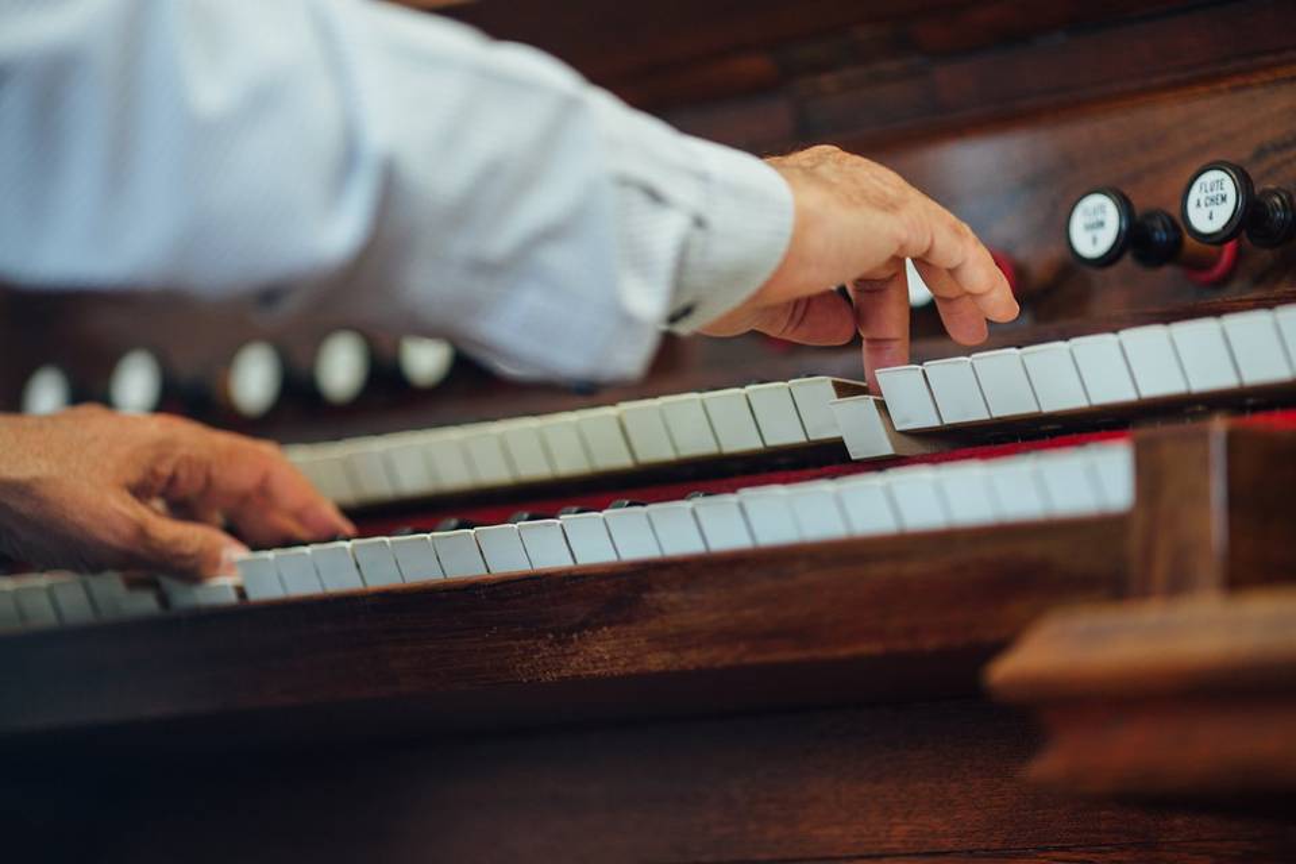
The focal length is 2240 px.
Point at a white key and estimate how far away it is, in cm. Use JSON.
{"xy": [1204, 355], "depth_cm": 97.0}
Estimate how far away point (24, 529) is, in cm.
113.7
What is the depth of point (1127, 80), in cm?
119.1
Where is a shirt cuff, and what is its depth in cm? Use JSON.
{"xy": [731, 235], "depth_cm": 92.5}
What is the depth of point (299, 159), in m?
0.859
